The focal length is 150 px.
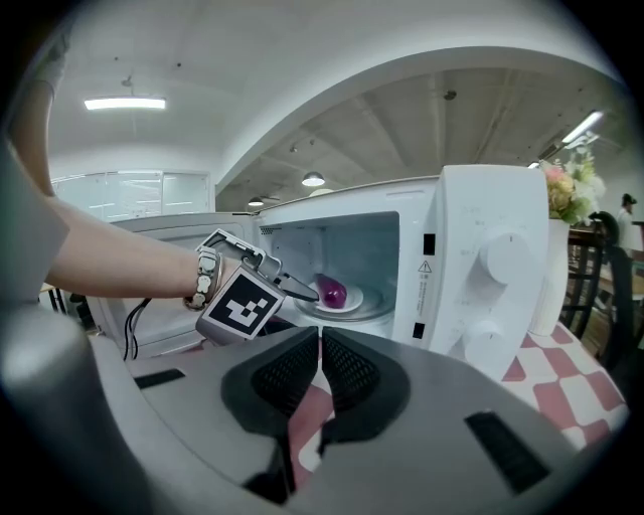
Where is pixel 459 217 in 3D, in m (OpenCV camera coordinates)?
(0.111, -0.031, 0.097)

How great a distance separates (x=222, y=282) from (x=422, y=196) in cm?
21.1

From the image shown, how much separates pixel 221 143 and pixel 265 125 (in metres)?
1.899

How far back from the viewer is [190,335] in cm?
21.3

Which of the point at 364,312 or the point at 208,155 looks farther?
the point at 208,155

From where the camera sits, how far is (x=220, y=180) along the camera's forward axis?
2.433 m

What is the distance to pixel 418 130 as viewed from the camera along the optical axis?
2387 mm

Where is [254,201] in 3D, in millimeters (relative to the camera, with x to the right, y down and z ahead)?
(-2229, -1750, 4520)

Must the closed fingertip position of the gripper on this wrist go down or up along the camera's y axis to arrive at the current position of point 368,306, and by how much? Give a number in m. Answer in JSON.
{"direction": "down", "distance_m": 0.049}

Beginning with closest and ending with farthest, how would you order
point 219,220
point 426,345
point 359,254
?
1. point 426,345
2. point 219,220
3. point 359,254

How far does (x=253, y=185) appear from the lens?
436.4 cm

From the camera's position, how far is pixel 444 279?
0.367ft

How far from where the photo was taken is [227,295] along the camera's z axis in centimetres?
10.5

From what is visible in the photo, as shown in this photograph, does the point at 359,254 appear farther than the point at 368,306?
Yes

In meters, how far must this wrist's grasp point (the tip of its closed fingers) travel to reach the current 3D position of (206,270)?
0.102

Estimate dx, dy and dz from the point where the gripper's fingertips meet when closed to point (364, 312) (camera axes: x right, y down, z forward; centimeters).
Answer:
(8.4, 5.2, 16.2)

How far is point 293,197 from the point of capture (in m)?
5.269

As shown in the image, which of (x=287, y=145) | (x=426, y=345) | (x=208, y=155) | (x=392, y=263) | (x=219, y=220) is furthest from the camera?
(x=287, y=145)

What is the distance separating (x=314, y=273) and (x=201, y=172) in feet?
11.163

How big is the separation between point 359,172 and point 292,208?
16.822 feet

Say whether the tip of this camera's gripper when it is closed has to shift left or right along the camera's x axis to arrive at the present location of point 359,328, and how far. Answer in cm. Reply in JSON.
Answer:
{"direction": "right", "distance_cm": 6.5}

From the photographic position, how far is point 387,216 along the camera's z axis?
6.84 inches

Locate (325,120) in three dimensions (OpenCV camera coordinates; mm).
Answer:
(49, -2715, 2448)

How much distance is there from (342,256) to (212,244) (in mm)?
386

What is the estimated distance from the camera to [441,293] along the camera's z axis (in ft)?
0.379

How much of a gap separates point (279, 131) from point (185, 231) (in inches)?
69.95
